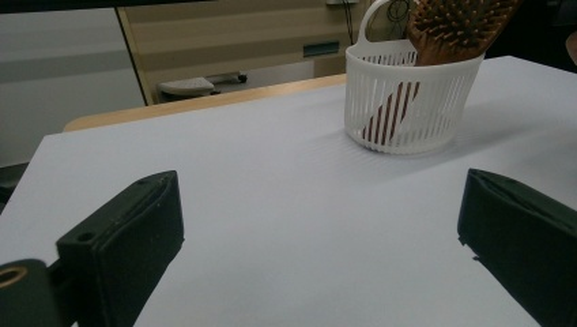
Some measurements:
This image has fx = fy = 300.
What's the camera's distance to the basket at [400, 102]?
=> The basket at [400, 102] lies at roughly 27 centimeters from the camera.
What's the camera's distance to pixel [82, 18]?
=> Pixel [82, 18] lies at roughly 109 centimeters from the camera.
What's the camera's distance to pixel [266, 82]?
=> Pixel [266, 82] lies at roughly 209 centimeters from the camera.
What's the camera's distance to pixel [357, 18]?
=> Pixel [357, 18] lies at roughly 152 centimeters from the camera.
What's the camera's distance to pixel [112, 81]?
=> Pixel [112, 81] lies at roughly 123 centimeters from the camera.
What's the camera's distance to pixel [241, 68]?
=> Pixel [241, 68] lies at roughly 146 centimeters from the camera.
